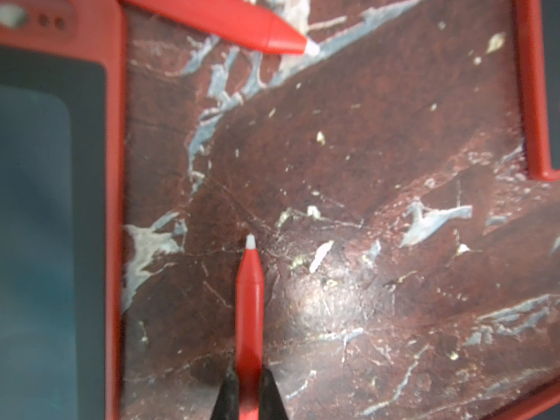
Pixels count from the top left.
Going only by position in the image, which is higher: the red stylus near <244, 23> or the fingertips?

The red stylus near <244, 23>.

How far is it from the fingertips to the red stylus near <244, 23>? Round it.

0.10m.

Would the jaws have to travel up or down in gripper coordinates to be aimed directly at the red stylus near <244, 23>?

Up.

